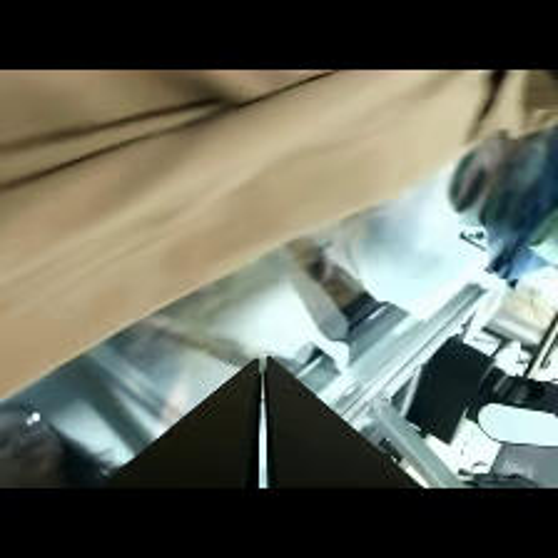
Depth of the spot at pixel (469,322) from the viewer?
921 millimetres

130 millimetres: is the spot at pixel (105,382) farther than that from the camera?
yes

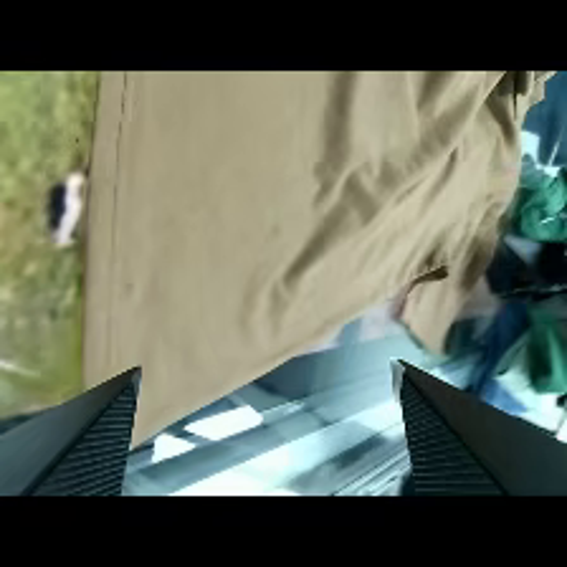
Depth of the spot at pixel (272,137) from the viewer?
336 millimetres

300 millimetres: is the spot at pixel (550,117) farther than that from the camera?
yes

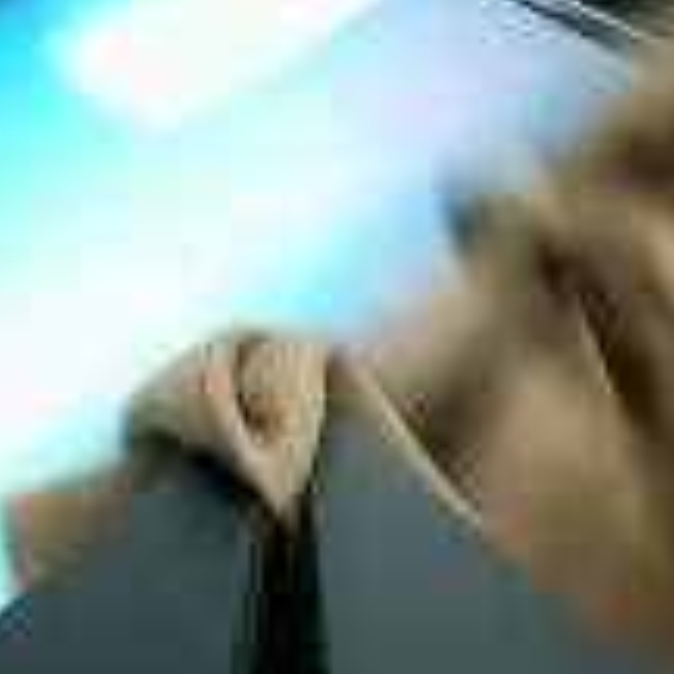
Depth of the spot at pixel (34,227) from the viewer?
1052 millimetres

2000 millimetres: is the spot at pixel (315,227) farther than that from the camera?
no

